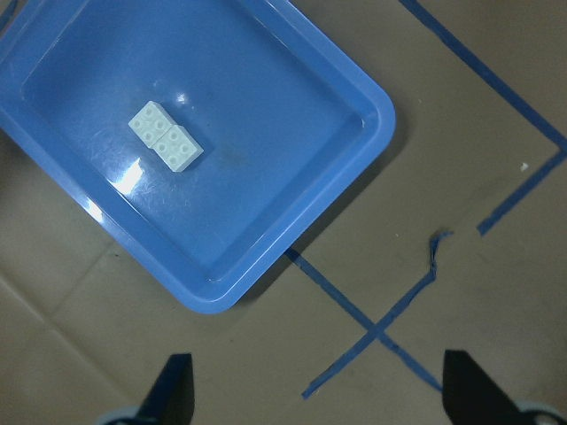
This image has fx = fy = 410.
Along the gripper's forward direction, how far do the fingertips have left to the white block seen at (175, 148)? 23.7 centimetres
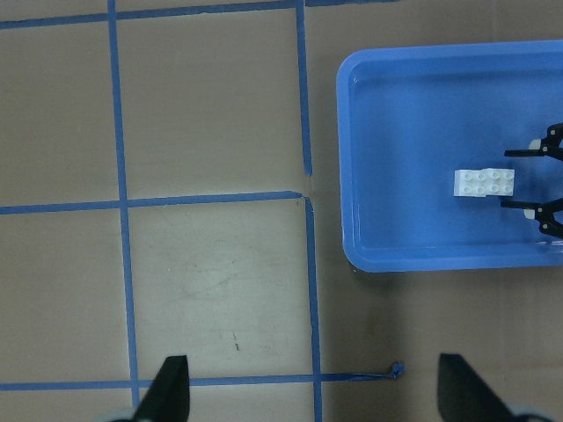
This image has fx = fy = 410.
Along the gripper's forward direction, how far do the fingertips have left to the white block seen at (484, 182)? 34.4 centimetres
